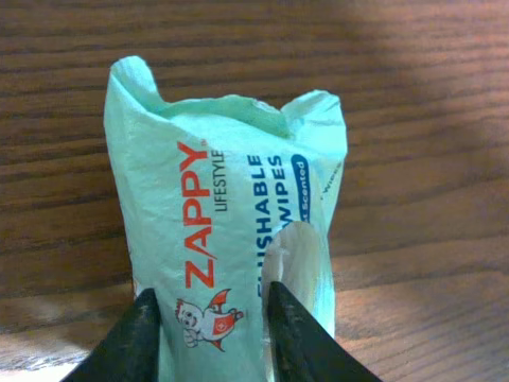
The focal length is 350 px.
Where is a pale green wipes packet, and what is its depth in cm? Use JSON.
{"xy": [228, 162], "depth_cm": 8.5}
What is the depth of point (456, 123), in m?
0.14
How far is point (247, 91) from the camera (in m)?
0.12
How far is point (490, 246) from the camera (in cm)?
15.1
